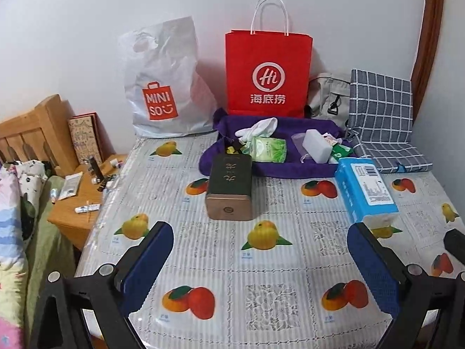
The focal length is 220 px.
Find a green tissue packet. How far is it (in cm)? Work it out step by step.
Pixel: (263, 149)
Edges: (248, 148), (286, 151)
Span in pixels = √((286 - 248)² + (151 - 148)²) = 38 px
Actual span ≈ 8.2 cm
Distance = focal length × actual span / span in pixels = 220 × 8.2 / 38 = 47.5 cm
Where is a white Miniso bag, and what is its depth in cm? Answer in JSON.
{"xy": [171, 100], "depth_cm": 47.6}
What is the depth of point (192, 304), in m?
0.262
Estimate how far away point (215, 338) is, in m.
0.225
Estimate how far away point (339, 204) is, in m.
0.432
